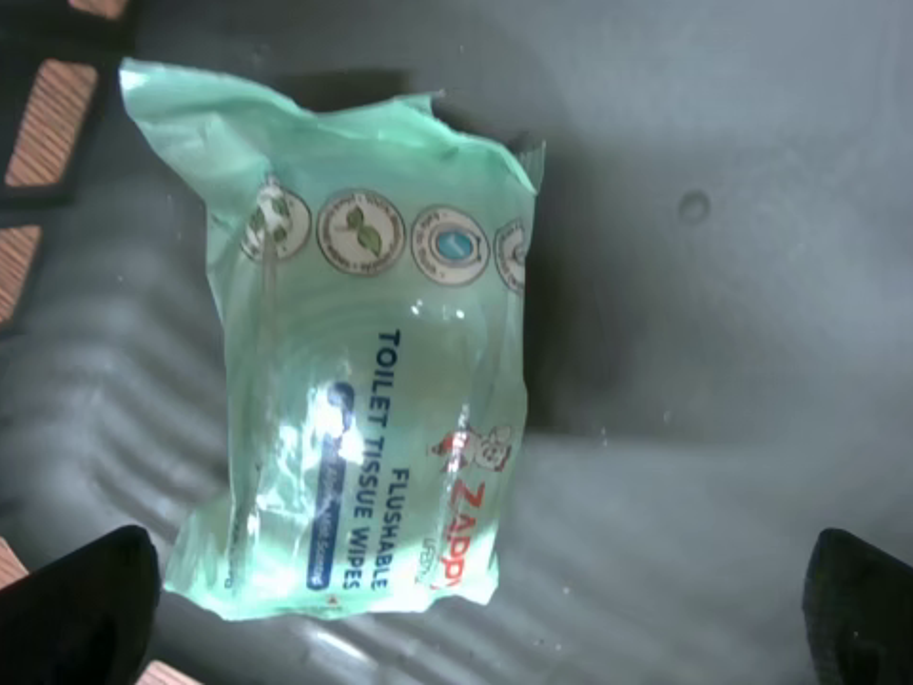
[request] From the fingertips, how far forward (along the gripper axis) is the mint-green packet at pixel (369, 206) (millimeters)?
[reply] approx. 32 mm
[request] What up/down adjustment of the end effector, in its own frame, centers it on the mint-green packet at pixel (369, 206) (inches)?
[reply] up: 1.9 in
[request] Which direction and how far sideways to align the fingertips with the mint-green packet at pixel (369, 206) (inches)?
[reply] left: 0.6 in
